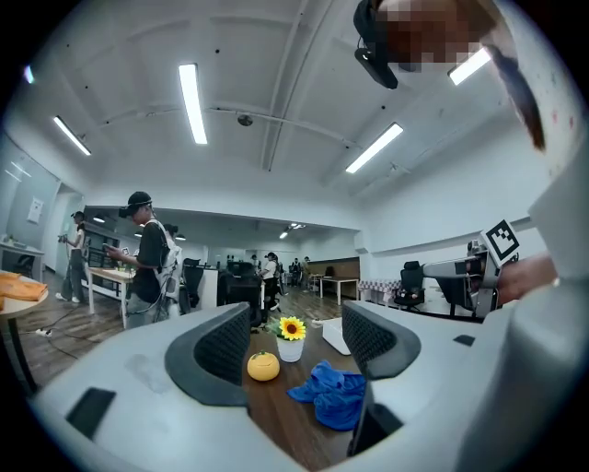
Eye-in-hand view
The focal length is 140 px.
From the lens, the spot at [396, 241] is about 2.77 m away.
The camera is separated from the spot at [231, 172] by 2.78 m.
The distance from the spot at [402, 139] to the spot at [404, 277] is 2.63 m.
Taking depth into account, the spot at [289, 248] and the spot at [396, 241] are 3.45 m apart.
